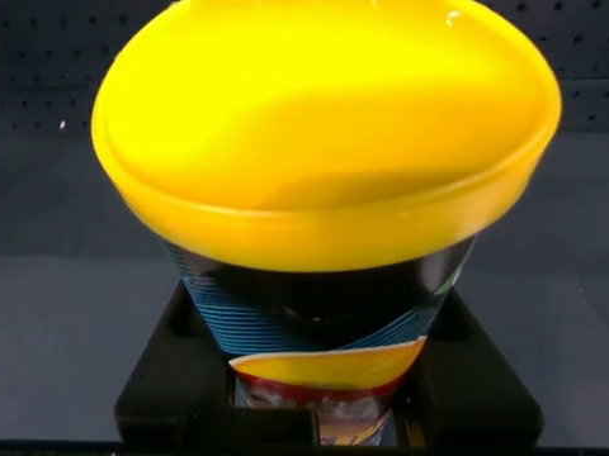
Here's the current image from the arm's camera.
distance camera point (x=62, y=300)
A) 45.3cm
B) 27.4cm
B) 27.4cm

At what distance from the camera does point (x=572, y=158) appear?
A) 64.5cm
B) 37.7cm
B) 37.7cm

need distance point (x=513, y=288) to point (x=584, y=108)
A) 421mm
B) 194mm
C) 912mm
B) 194mm

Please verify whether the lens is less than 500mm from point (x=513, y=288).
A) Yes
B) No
A) Yes

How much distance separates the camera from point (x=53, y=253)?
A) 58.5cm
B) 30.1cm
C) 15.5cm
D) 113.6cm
B) 30.1cm

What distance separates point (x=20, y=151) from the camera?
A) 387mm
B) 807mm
A) 387mm

